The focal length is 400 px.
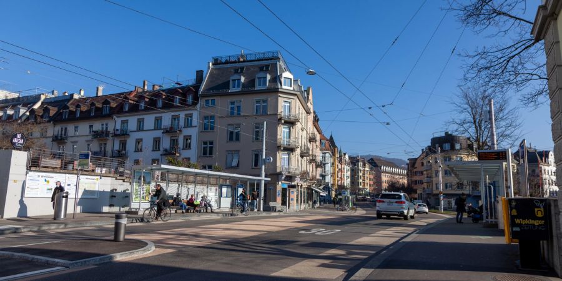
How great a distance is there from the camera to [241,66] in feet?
174

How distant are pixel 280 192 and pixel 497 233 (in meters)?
34.0

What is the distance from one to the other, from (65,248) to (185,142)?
1692 inches

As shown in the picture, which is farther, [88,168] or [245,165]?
[245,165]

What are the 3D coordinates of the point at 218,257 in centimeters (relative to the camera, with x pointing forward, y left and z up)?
(912, 142, -264)

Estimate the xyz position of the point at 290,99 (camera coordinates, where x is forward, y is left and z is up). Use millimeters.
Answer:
(49906, -1194, 5048)

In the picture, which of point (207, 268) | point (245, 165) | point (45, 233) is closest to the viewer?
point (207, 268)

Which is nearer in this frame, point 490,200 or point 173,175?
point 490,200

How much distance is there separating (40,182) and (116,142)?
114 ft

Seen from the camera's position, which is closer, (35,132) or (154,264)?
(154,264)

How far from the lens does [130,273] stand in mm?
7293

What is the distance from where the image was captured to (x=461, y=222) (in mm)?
22094

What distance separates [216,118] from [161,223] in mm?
32666

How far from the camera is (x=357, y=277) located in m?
6.91

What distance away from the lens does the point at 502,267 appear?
7.69m

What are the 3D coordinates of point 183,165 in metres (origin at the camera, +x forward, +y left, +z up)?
(42.81, 10.28, -2.68)

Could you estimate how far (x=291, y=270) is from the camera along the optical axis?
25.5 ft

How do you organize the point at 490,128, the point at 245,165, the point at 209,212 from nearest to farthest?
the point at 490,128
the point at 209,212
the point at 245,165

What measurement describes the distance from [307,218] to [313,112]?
143ft

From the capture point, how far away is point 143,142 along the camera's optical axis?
175 ft

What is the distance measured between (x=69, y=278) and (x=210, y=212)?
21.9m

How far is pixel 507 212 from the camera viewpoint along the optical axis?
24.8 feet

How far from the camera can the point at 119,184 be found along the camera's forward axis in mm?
27672
